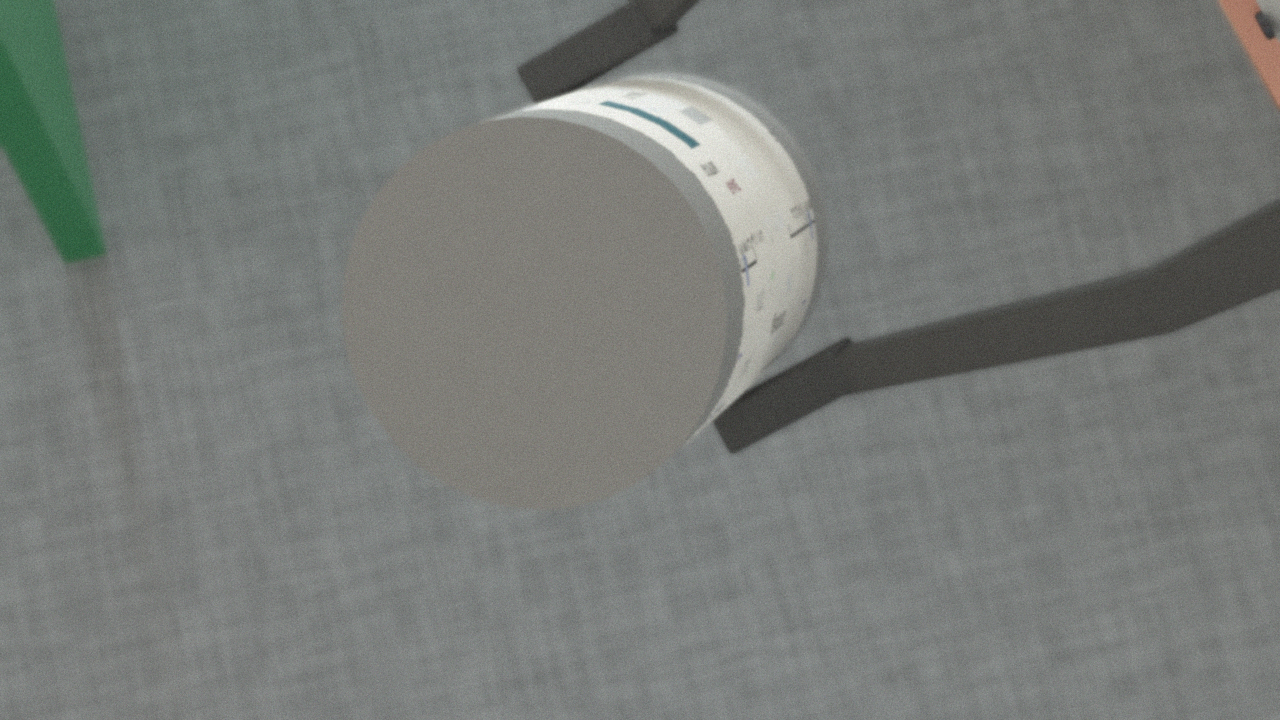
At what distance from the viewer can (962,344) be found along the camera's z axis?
0.54 m

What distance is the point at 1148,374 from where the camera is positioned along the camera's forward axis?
56.58 inches

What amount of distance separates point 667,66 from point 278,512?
0.28 meters

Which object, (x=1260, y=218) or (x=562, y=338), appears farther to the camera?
(x=1260, y=218)

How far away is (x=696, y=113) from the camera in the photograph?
21.12 inches

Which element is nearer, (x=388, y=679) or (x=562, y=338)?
(x=562, y=338)

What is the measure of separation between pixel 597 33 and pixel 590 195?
0.216ft

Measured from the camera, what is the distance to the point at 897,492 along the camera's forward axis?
4.661 ft

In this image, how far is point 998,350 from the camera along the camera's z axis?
53.8 cm

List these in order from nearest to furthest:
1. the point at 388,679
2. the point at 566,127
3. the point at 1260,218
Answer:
the point at 566,127
the point at 1260,218
the point at 388,679

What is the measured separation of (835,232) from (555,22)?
0.17m

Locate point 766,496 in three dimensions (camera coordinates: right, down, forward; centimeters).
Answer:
(5.7, 6.1, 142.0)

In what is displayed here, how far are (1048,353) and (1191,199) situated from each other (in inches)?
37.31

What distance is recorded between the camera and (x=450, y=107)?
1.48m

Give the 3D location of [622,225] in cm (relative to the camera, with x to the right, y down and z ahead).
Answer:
(-0.3, -2.1, 48.5)

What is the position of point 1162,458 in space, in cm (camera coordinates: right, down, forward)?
(23.6, 4.4, 142.5)

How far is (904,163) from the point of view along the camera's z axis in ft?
4.81

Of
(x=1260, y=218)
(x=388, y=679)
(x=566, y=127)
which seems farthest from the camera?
(x=388, y=679)

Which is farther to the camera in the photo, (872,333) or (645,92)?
(872,333)

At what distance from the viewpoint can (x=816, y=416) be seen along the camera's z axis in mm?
1431

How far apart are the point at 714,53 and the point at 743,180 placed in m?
0.97

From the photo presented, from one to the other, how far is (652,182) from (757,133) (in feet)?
0.25

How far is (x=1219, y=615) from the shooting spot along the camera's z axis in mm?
1404
